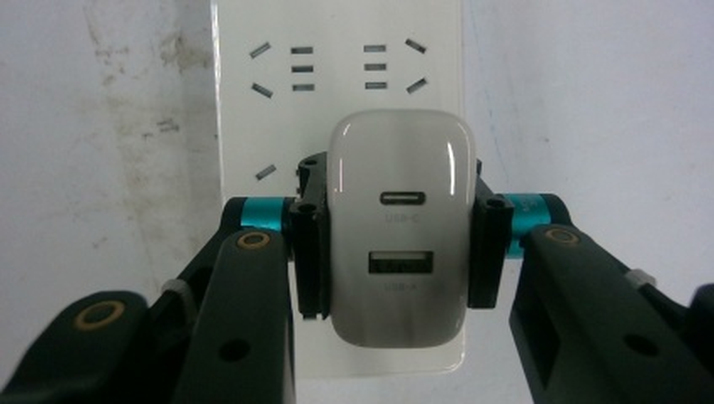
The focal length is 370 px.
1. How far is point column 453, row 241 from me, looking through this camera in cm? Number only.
8.9
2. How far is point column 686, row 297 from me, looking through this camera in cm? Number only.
16.3
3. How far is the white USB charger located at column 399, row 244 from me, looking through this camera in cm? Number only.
9.0
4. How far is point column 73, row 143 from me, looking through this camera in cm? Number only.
15.3
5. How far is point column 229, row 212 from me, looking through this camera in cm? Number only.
9.2
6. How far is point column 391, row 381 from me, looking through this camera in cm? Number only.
16.3
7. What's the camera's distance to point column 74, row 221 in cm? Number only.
15.6
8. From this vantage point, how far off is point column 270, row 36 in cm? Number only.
12.4
